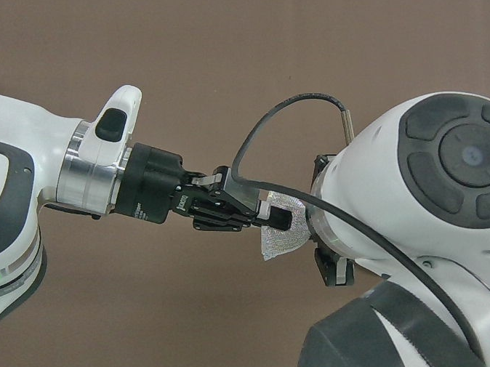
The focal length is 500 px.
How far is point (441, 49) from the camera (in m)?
0.89
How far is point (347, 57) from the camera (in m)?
0.89
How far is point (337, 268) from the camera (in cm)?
47.7
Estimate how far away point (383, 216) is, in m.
0.26
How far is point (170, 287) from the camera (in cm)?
84.0
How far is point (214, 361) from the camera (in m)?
0.82
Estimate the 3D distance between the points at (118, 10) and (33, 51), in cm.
16.6
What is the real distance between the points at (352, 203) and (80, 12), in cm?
79.3
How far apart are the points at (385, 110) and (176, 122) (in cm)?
36.9
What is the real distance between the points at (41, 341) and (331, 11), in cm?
74.9
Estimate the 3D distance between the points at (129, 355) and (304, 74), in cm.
56.3
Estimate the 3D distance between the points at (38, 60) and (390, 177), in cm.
83.2
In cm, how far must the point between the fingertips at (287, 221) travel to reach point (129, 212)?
16.6
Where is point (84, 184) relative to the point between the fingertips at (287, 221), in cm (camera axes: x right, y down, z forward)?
-18.8, -4.0, -8.3
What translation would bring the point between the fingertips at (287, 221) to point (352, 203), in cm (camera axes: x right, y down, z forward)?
3.5, -2.9, -26.0
